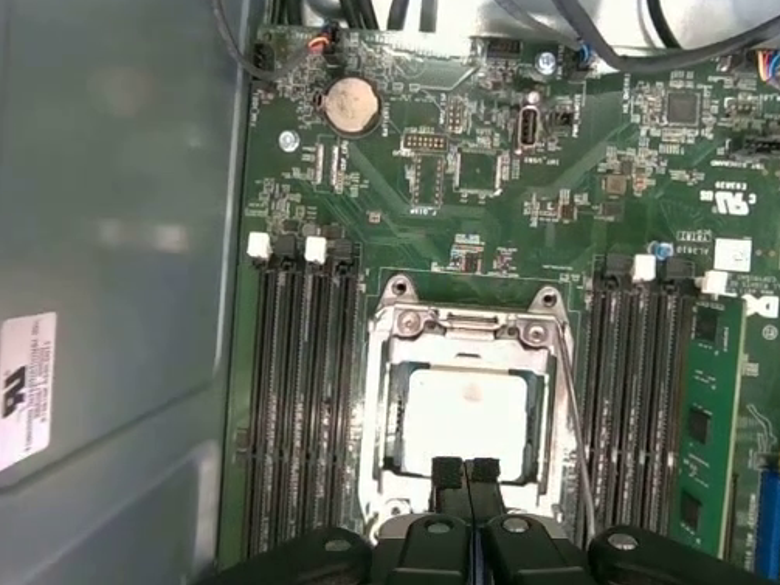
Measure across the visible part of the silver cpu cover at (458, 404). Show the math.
True span: about 7.5 cm
Opposite edges: (364, 399), (567, 410)
Span in pixels = sqrt((567 - 364)^2 + (410 - 399)^2) = 203 px
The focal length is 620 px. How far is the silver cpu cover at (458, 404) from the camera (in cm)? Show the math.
Depth = focal length * true span / span in pixels = 620 * 7.5 / 203 = 22.9 cm
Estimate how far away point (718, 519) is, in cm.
19.5
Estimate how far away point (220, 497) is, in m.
0.236
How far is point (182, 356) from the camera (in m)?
0.198
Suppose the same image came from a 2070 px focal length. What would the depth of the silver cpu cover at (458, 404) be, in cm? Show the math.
Depth = focal length * true span / span in pixels = 2070 * 7.5 / 203 = 76.5 cm
